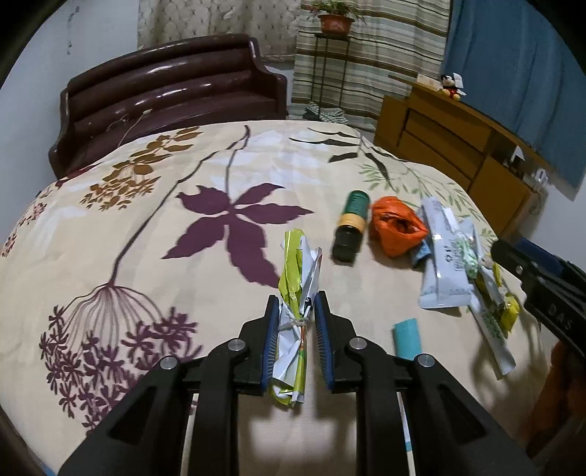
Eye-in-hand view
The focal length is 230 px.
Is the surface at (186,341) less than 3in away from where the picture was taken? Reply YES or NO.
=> NO
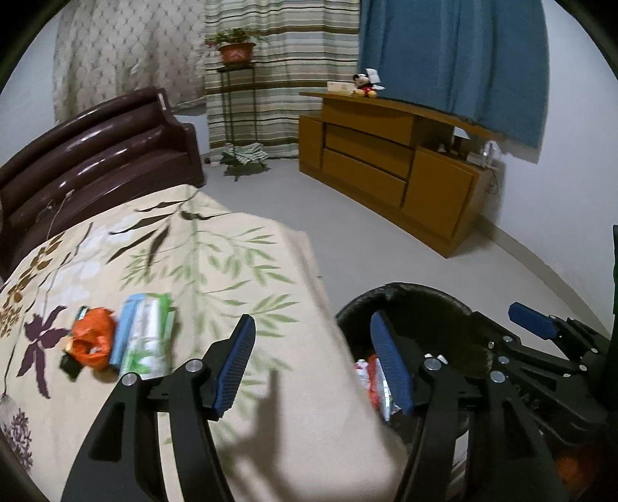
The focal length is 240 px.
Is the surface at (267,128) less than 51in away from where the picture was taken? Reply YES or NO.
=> NO
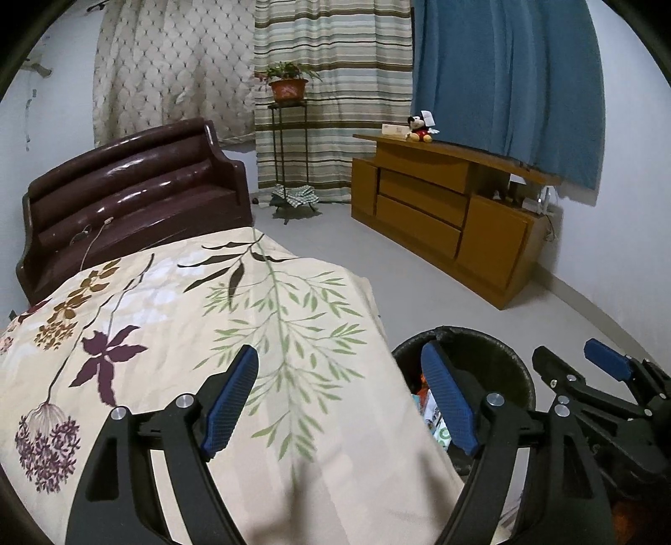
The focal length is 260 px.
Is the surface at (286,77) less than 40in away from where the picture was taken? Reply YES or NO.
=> NO
